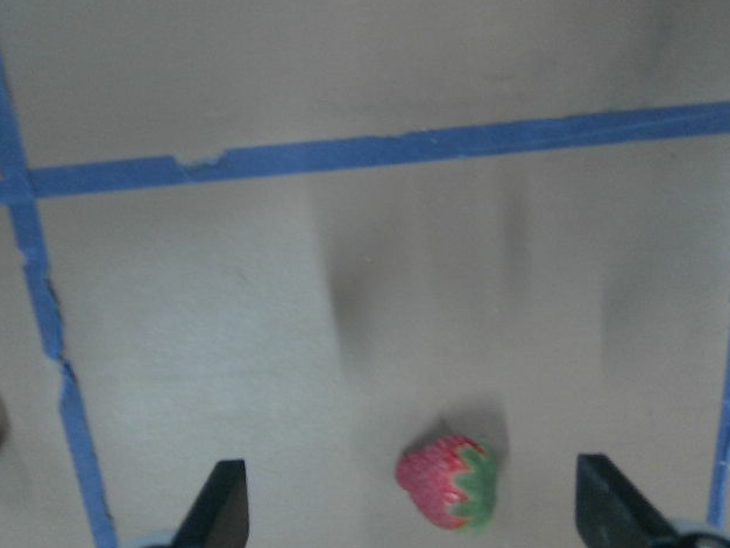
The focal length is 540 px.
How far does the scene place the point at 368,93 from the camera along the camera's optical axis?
170 mm

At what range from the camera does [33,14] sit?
0.543 feet

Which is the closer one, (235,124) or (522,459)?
(235,124)

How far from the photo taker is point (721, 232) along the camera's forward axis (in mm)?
179

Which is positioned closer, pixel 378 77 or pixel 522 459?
pixel 378 77

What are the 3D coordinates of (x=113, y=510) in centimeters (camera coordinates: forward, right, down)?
(20.8, -9.7, 9.1)

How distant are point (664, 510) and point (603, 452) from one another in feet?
0.119

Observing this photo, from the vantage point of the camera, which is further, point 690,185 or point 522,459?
point 522,459

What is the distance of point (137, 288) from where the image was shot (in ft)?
0.611

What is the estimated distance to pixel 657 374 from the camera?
0.192m

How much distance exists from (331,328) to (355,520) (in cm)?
7.9

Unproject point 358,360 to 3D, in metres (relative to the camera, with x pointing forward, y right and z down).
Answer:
(0.192, -0.002, 0.031)

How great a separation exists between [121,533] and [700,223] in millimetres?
240

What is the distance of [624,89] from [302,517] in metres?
0.189

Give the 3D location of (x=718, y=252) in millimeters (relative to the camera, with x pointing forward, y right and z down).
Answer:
(181, 119, -7)

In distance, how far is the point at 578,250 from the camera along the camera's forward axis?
0.595ft

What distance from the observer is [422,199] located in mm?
178

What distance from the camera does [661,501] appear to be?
0.675ft

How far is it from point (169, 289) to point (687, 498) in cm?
20.8

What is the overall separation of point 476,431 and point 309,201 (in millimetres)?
104

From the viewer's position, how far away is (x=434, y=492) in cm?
17.7
